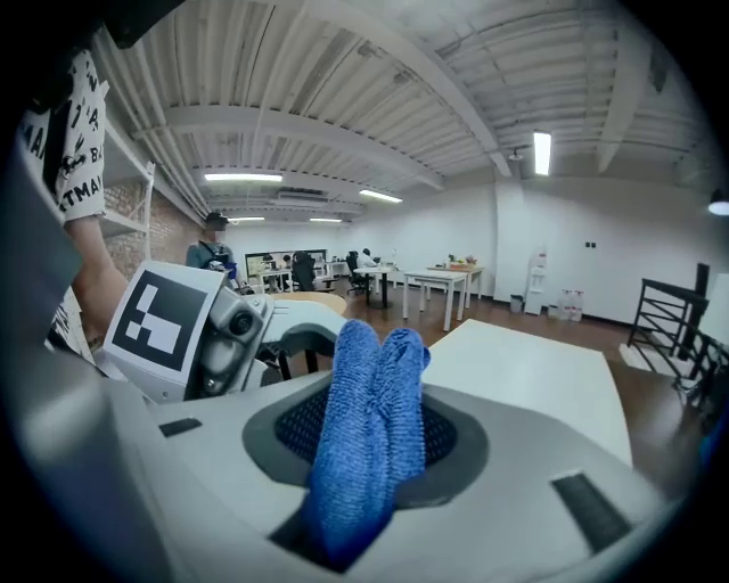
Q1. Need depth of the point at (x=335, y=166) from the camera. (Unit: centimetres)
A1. about 305.6 centimetres

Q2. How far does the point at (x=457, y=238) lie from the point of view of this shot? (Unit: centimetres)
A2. about 369.5 centimetres

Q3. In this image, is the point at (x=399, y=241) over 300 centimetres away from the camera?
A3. yes

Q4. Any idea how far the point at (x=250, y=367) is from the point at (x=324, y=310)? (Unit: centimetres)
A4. about 7.2 centimetres

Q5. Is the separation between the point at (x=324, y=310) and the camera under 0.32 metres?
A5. yes

